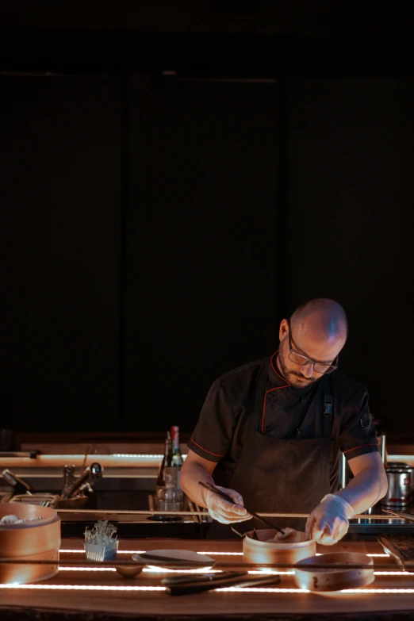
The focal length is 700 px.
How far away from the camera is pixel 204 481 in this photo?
9.47 ft

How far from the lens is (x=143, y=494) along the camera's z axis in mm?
4246

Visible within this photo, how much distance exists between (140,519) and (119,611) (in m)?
1.67

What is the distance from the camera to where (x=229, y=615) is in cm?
187

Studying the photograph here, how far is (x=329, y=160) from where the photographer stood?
5.62 meters

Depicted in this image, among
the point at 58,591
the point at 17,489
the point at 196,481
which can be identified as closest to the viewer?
the point at 58,591

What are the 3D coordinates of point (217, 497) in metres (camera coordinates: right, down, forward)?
(0.04, 0.69, 2.60)

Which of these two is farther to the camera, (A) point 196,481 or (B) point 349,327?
(B) point 349,327

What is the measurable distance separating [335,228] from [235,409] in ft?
9.42

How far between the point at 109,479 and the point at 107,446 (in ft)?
1.13

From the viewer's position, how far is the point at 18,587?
6.78 ft

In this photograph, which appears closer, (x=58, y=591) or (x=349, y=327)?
(x=58, y=591)

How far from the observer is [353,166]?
5.61m

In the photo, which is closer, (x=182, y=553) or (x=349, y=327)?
(x=182, y=553)

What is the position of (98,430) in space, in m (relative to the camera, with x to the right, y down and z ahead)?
(-0.86, 0.95, 5.54)

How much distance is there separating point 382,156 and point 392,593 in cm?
420

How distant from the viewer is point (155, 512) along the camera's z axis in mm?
2930

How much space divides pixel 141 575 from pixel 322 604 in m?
0.57

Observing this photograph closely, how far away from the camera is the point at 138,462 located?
450 cm

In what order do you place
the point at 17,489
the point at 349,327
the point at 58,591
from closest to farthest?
1. the point at 58,591
2. the point at 17,489
3. the point at 349,327

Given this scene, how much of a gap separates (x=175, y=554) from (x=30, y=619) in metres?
0.56

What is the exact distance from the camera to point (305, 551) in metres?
2.23

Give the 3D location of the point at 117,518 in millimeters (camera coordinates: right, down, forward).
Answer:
(-457, 1064, 3588)
